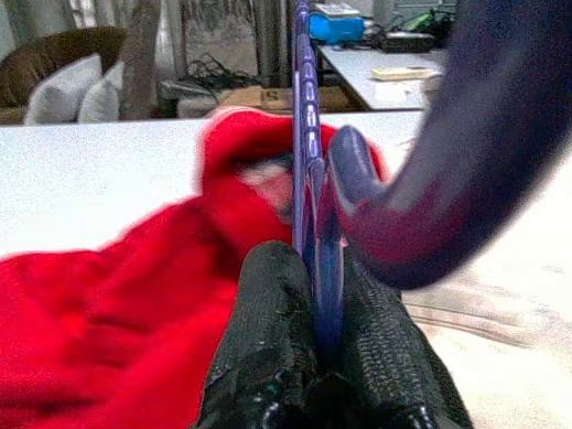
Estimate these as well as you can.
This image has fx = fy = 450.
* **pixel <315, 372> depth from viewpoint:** 2.4 in
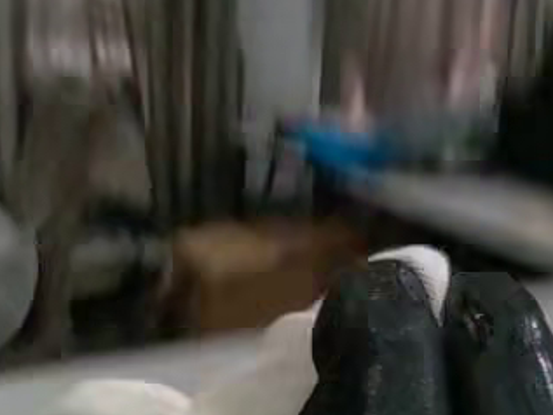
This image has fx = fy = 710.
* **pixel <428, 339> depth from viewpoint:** 2.9 in
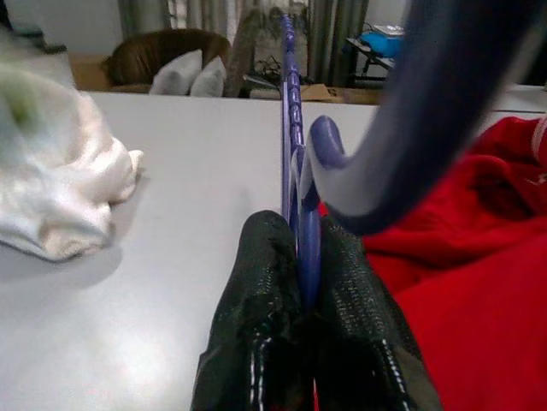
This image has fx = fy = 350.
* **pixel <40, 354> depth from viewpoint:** 8.4 in
